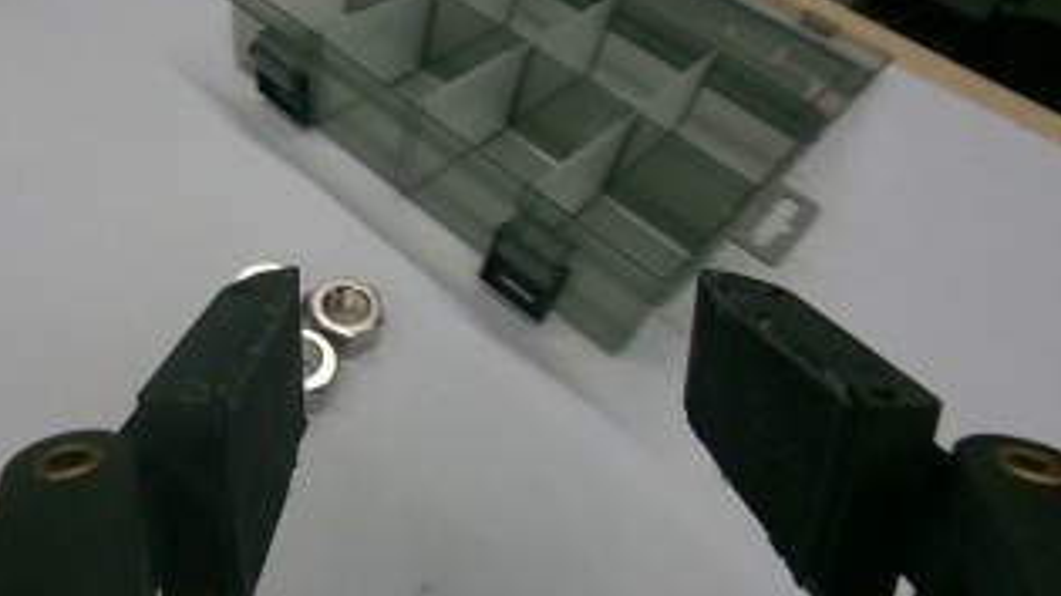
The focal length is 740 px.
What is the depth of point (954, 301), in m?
0.284
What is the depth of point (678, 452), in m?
0.220
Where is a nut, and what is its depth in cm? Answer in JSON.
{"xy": [341, 304], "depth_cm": 22.7}
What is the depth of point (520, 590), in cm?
18.6
